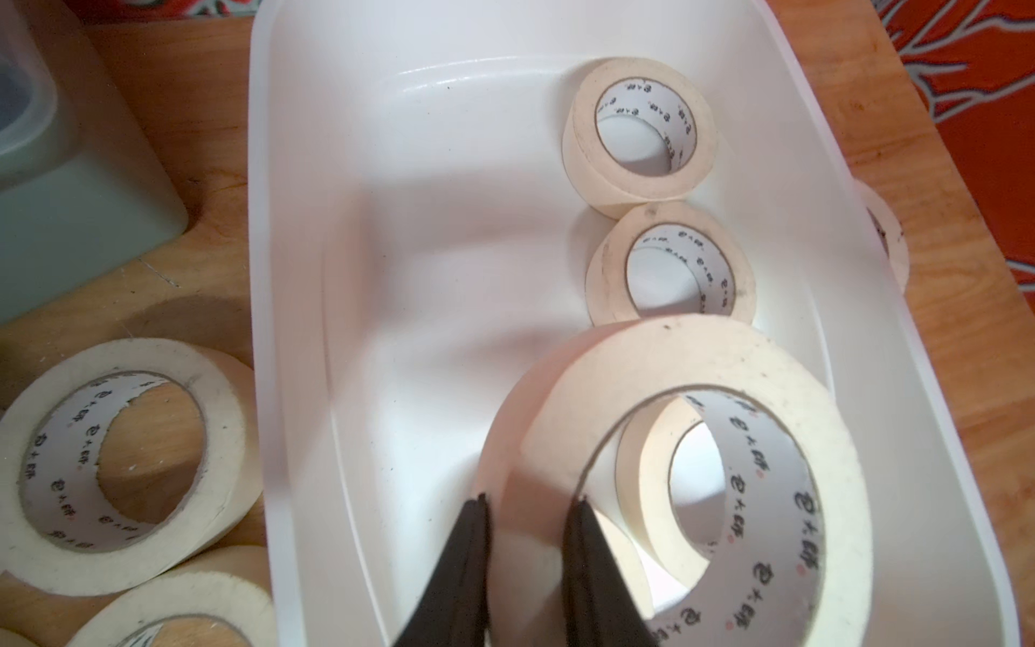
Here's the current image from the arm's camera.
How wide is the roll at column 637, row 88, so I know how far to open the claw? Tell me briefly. My estimate is 12.2 centimeters.
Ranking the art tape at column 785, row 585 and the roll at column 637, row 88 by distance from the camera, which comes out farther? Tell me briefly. The roll is farther.
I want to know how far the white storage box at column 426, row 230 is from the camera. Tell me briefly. Looks like 26.7 centimeters.
